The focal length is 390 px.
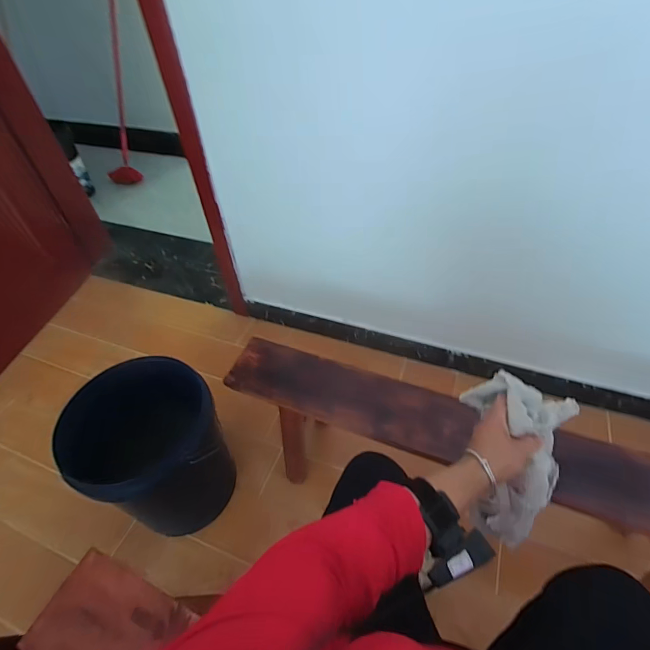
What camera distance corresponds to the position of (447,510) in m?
0.386

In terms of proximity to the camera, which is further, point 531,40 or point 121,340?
point 121,340

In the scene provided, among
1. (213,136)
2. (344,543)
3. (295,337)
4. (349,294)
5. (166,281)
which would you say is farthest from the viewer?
(166,281)

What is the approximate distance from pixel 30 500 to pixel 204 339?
0.689 meters

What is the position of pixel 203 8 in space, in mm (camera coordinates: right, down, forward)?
(-256, -668, 819)

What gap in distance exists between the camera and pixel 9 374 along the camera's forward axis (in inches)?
52.23

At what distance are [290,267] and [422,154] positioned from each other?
507 mm

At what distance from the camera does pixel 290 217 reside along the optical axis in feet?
3.695

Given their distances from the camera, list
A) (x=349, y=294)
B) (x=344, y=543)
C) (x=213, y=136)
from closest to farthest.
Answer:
(x=344, y=543)
(x=213, y=136)
(x=349, y=294)

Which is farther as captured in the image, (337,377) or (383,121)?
(383,121)

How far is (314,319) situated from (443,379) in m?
0.475

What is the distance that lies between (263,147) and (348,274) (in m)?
0.414

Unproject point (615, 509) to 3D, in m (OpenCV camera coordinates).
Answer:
(0.524, 0.334, 0.700)

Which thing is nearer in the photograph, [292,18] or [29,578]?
[292,18]

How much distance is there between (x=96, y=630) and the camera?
575 millimetres

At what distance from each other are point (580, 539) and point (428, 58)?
111.5cm

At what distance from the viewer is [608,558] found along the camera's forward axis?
0.822m

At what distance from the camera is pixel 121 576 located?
603 mm

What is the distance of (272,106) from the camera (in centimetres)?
94.9

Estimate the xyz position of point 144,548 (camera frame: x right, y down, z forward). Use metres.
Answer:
(-0.424, 0.526, 0.913)

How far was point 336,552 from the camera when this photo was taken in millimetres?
343

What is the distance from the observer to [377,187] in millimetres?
1026

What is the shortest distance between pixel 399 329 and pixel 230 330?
0.657 meters
